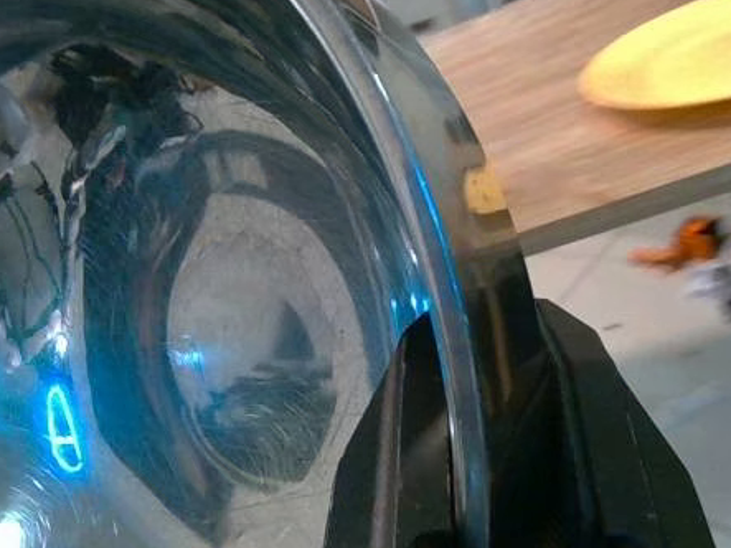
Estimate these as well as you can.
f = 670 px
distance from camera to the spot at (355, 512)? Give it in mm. 66 mm
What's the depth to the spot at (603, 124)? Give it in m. 0.407 m
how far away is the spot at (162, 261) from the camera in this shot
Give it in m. 0.149 m
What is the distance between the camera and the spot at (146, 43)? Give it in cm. 12.9 cm
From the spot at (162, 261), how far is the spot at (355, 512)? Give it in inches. 3.8 in
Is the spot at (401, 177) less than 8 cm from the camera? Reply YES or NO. YES
